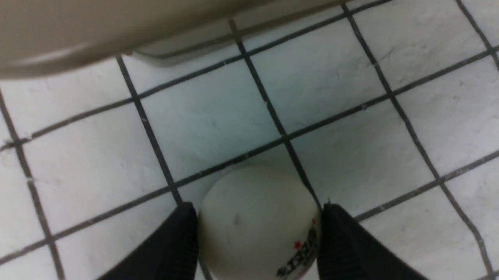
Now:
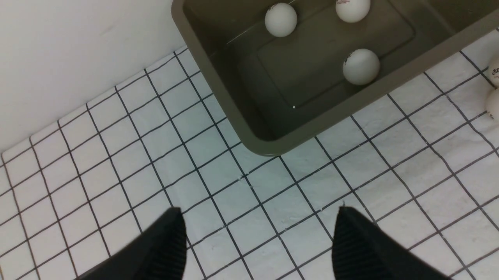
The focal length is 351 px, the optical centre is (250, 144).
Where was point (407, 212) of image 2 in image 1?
out of view
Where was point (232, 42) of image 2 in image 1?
out of view
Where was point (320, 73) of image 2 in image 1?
out of view
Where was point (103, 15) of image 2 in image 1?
out of view
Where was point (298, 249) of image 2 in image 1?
out of view
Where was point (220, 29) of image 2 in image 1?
out of view
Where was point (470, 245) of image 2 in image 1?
out of view
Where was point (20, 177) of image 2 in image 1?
out of view
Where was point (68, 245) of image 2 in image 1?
out of view
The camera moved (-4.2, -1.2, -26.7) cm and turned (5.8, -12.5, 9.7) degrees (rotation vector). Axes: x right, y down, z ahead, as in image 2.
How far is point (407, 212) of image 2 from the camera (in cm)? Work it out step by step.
Same point in image 1: out of view, so can't triangulate
Depth ~ 37.2 cm
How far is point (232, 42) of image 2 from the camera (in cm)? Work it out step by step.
Same point in image 1: out of view, so can't triangulate
Depth ~ 47.3 cm
